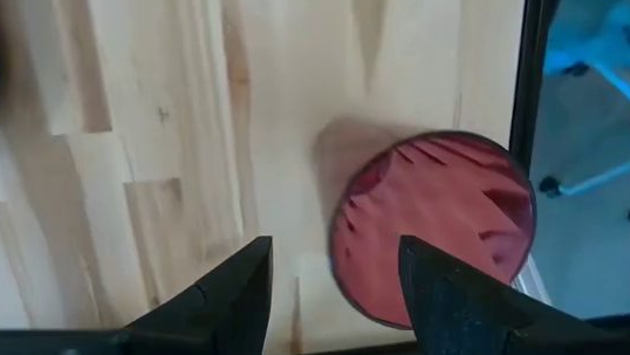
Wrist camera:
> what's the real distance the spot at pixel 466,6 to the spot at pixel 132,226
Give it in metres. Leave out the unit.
0.311
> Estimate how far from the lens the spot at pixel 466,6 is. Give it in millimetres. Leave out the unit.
293
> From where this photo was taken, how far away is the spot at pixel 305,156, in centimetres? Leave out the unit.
30.4
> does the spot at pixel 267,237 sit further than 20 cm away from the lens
nope
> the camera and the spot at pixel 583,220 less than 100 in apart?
yep
